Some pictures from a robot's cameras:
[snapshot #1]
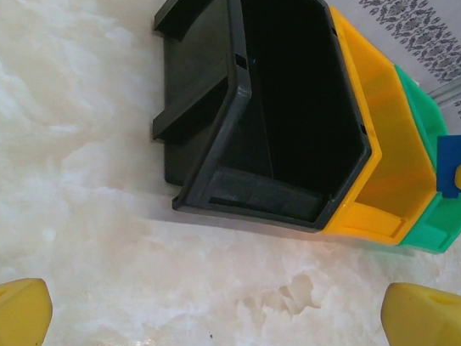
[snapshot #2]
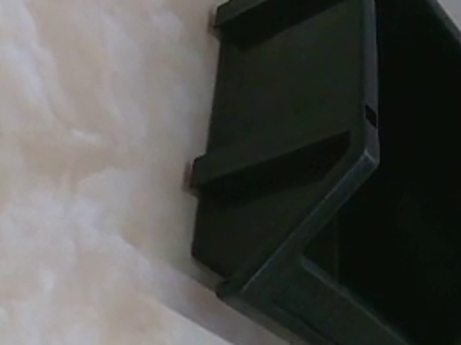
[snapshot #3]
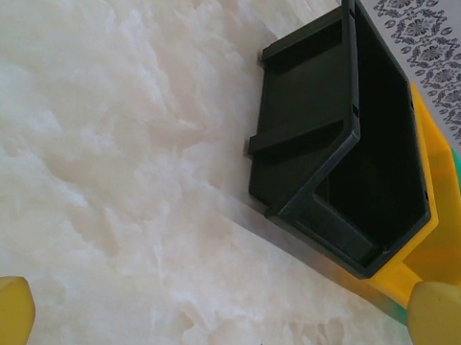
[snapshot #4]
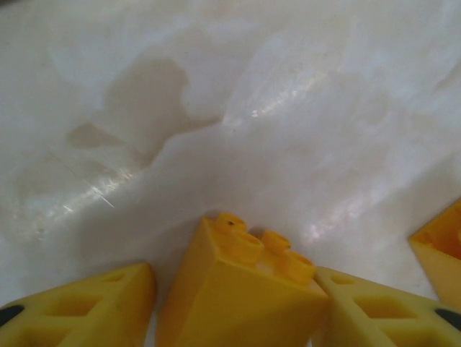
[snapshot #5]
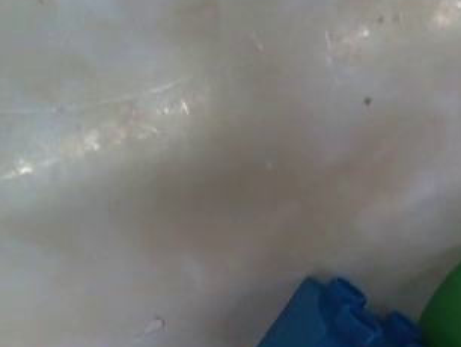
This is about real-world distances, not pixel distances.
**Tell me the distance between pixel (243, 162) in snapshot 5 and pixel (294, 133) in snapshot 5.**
approximately 13 mm

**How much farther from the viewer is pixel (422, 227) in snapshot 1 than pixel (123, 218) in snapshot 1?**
approximately 159 mm

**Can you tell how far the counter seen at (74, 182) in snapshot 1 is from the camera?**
approximately 161 mm

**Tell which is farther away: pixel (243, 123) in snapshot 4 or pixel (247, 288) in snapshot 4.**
pixel (243, 123) in snapshot 4

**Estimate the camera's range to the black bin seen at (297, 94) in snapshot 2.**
approximately 272 mm

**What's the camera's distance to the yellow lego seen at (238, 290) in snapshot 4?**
approximately 66 mm

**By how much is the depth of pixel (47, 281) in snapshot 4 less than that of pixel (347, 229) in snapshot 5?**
49 mm

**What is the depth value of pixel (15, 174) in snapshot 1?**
approximately 144 mm

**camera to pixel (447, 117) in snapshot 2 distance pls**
approximately 363 mm

